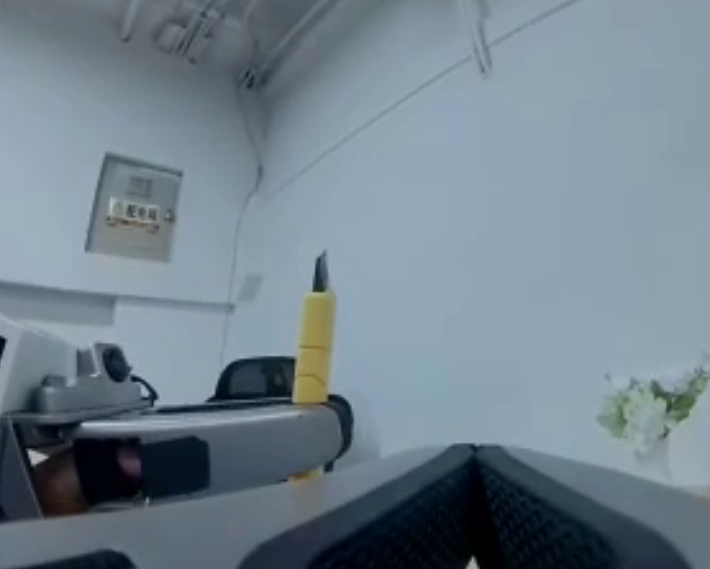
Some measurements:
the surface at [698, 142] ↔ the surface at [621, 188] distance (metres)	0.22
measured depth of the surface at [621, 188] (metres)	0.76
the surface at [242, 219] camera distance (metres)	2.55
